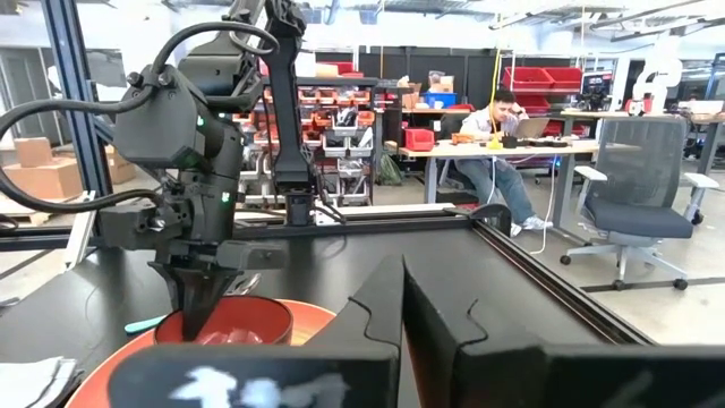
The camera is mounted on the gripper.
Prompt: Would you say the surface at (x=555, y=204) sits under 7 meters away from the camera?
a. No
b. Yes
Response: b

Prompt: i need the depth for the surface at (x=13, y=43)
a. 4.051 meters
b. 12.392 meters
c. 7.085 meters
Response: a

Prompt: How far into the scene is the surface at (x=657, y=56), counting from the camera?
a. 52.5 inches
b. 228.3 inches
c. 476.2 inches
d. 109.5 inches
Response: d

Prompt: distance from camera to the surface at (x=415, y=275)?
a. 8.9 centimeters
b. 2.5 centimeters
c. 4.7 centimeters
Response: a

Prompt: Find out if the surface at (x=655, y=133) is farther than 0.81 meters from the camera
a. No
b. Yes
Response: b

